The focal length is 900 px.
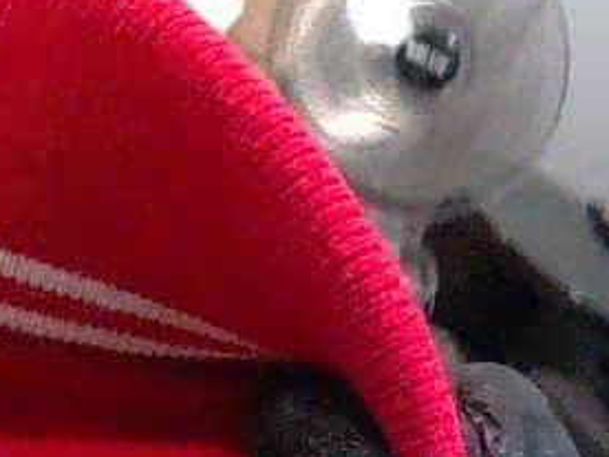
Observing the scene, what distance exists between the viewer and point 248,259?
73 mm

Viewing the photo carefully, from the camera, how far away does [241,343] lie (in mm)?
82

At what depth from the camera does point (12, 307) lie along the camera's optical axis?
3.60 inches

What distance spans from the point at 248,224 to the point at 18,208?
0.026 meters

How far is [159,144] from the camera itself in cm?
7.3

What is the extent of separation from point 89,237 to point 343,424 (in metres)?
0.031

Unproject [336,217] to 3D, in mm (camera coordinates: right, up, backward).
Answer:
(2, 1, -65)

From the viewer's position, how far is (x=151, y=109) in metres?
0.072

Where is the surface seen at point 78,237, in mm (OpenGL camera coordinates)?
(-21, -1, -84)

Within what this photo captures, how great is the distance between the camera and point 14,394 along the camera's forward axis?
0.096m

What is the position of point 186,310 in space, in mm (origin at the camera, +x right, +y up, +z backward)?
(-11, -8, -84)

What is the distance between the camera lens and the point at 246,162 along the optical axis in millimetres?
68

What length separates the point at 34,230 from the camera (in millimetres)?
85

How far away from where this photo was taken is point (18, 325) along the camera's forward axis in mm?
93

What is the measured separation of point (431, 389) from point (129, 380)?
42 millimetres
